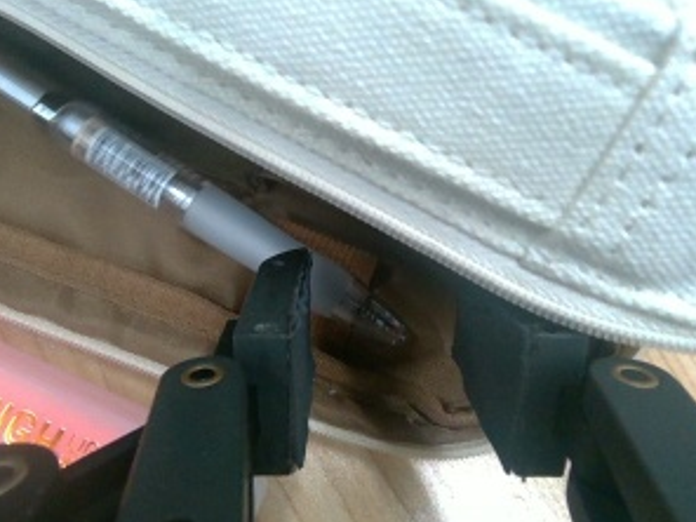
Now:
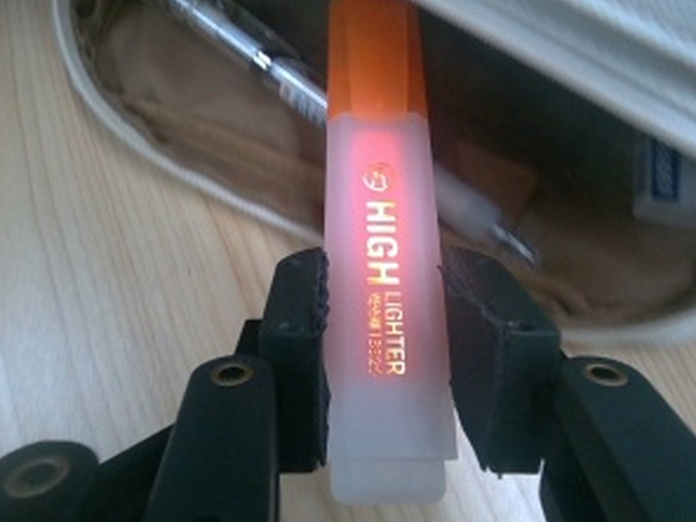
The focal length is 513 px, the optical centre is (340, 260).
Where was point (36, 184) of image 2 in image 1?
out of view
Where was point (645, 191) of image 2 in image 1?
hidden
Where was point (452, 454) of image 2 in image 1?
out of view
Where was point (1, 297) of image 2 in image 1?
out of view
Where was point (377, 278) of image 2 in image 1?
hidden
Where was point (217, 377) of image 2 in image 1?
on the gripper
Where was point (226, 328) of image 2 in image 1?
hidden
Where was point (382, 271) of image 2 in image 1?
hidden
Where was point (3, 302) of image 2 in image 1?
out of view
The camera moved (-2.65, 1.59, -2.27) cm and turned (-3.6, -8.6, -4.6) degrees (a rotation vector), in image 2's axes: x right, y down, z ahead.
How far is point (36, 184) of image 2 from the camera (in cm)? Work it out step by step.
Match in image 1: out of view, so can't triangulate
Estimated depth ≈ 15.7 cm
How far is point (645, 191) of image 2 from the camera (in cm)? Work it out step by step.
Match in image 1: hidden, so can't triangulate
Estimated depth ≈ 13.4 cm
